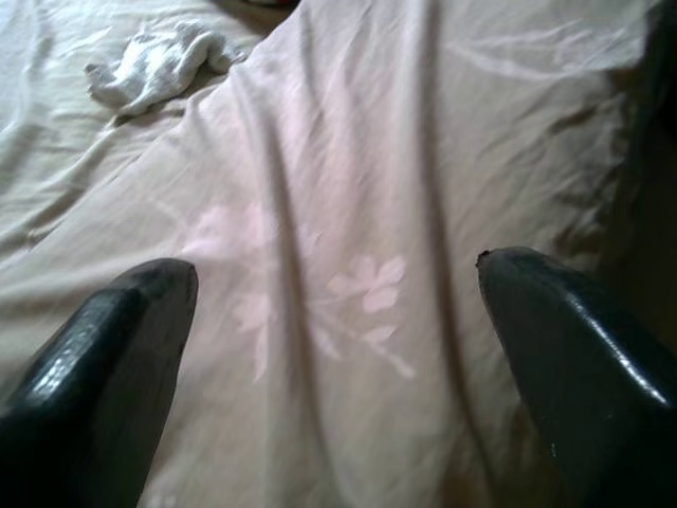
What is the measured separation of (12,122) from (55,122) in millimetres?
55

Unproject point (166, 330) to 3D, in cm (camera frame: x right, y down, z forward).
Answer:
(-3.4, 1.6, 8.2)

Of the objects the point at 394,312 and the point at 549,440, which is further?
the point at 394,312

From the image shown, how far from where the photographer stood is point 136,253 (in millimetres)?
254

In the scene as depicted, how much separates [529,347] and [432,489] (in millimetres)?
102

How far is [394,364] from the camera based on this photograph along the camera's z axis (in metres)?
0.185

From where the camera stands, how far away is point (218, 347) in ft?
0.675

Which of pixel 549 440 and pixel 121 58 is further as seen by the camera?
pixel 121 58

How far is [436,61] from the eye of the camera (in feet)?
1.013

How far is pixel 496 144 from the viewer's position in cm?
25.5

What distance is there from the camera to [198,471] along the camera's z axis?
178mm

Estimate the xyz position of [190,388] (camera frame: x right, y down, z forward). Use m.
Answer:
(-0.069, 0.066, 0.197)

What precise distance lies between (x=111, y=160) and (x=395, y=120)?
0.342m

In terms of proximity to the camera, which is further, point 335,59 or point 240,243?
point 335,59

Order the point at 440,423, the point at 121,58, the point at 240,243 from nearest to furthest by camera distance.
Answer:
the point at 440,423 → the point at 240,243 → the point at 121,58

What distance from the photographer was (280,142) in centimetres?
29.2

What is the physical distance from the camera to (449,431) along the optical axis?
0.546 feet

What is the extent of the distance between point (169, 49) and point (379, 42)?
32.3 centimetres

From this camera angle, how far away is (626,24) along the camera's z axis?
11.63 inches

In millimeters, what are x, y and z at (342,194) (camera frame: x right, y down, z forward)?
(3, -33, 252)

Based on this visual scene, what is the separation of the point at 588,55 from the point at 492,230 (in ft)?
0.540

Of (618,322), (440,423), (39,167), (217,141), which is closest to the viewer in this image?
(618,322)

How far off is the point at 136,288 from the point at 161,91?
500 mm
